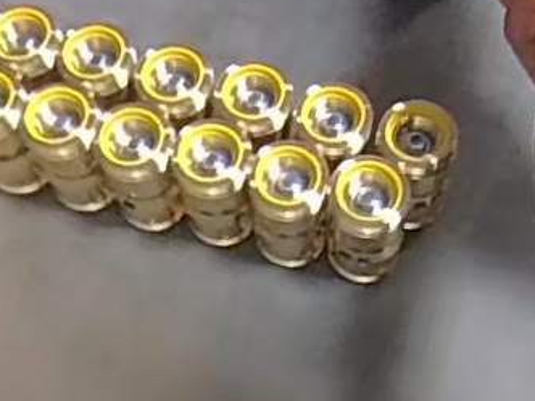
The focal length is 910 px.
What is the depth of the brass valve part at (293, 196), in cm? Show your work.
Opposite edges: (292, 141), (281, 266)
True span ≈ 5.2 cm
Span in pixels = √((292 - 281)² + (266 - 141)²) = 125 px
Depth = focal length · true span / span in pixels = 910 · 5.2 / 125 = 37.9 cm
